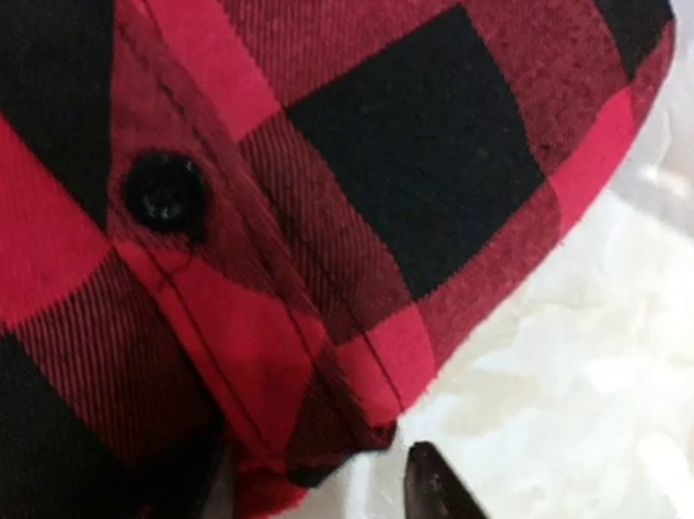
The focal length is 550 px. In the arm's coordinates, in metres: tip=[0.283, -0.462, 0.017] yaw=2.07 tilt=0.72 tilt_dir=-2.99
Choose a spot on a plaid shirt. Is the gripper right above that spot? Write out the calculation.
Plaid shirt: at (361, 37)
Where the gripper would land: (318, 468)
Gap right in the picture ≈ 0.000 m
Gap up in the picture ≈ 0.074 m
Picture right, in the arm's axes = (cos(yaw), sin(yaw)) = (cos(2.07), sin(2.07)) = (-0.479, 0.878)
Picture up, in the arm's axes = (-sin(yaw), cos(yaw)) = (-0.878, -0.479)
Move = gap right × picture right + gap up × picture up = 0.000 × (-0.479, 0.878) + 0.074 × (-0.878, -0.479) = (-0.065, -0.035) m
New position = tip + move = (0.283, -0.462) + (-0.065, -0.035) = (0.218, -0.497) m
Length of the move = √((-0.065)² + (-0.035)²) = 0.074 m
Lined up (within 0.02 m)? 0.074 ≥ 0.02, so no
